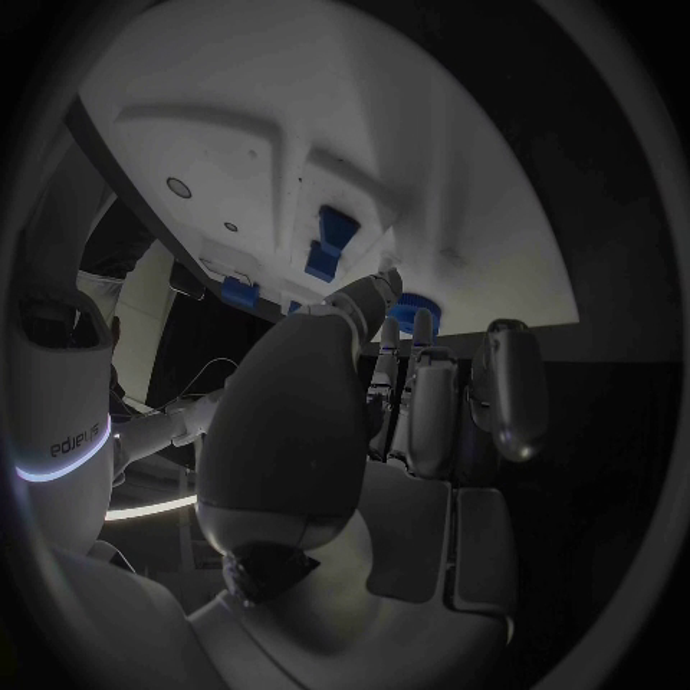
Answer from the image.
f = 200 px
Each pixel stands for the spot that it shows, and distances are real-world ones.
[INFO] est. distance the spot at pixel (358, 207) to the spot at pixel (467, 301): 12.2 cm
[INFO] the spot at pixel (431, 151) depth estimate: 6.2 cm
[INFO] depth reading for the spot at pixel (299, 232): 12.8 cm
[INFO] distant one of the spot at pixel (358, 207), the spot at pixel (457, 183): the spot at pixel (358, 207)
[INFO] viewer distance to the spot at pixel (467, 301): 15.6 cm
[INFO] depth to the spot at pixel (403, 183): 8.2 cm
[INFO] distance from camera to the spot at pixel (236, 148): 7.0 cm
